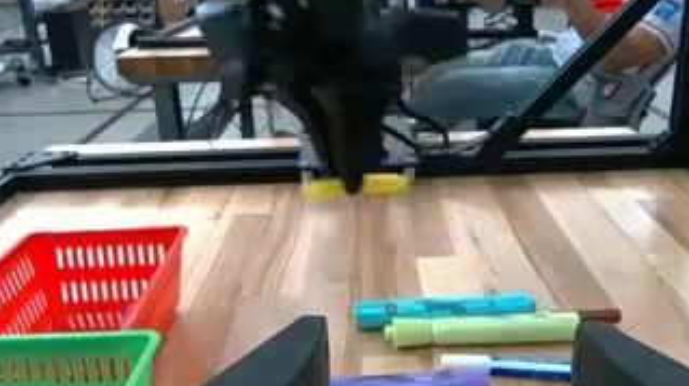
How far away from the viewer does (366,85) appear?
432 millimetres

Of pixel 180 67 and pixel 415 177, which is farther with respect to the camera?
pixel 180 67

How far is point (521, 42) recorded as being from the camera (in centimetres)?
191.4

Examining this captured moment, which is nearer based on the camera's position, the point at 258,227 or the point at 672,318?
the point at 672,318

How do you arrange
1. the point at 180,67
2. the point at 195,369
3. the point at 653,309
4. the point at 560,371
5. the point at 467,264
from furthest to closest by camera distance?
the point at 180,67 > the point at 467,264 > the point at 653,309 > the point at 195,369 > the point at 560,371

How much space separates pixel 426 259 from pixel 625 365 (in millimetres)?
482

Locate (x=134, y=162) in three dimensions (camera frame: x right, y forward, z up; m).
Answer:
(-0.237, 0.826, 0.033)

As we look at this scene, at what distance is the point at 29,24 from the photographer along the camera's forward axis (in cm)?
478.1

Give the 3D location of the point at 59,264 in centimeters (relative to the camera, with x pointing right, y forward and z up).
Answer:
(-20.2, 51.2, -5.1)

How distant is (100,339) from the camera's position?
35.2cm

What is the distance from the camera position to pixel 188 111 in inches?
77.33

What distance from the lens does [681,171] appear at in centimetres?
75.0

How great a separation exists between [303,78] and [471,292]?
19.8cm

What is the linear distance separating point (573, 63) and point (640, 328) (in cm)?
35.7

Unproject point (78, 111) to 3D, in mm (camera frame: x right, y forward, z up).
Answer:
(-1679, 4641, 514)

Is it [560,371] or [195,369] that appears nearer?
[560,371]

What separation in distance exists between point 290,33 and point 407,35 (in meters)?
0.067

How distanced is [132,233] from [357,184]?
16.6 cm

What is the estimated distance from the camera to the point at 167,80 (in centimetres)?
181.8

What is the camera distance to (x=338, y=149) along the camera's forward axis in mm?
462

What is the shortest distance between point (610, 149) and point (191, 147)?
0.487 metres

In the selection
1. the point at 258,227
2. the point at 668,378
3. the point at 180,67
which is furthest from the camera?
the point at 180,67

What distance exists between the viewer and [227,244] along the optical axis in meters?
0.617
